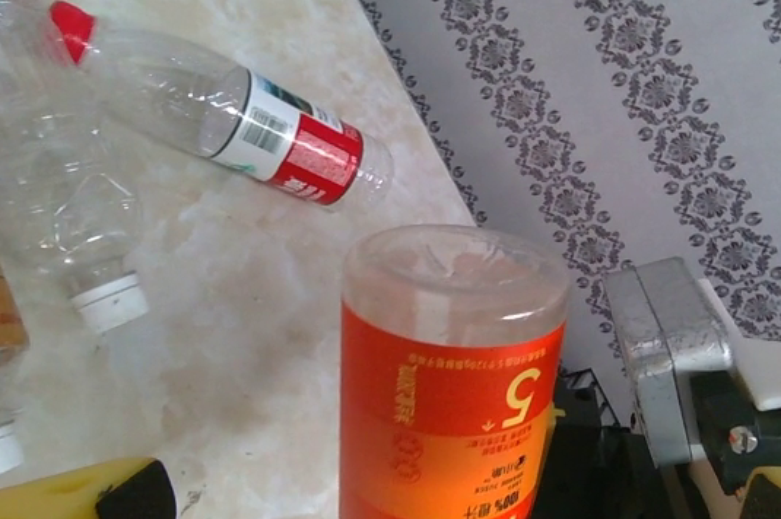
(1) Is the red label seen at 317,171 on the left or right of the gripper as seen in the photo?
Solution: left
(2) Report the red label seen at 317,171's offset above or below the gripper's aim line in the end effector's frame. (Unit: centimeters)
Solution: down: 3.2 centimetres
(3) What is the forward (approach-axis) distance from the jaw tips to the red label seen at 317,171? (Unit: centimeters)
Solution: 31.4 centimetres
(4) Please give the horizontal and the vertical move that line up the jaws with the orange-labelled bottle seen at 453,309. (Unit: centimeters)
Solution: left: 0.1 centimetres, up: 1.1 centimetres
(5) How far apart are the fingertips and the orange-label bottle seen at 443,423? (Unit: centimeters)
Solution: 3.5 centimetres
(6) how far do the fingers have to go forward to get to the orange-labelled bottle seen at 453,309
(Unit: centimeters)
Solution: 4.1 centimetres
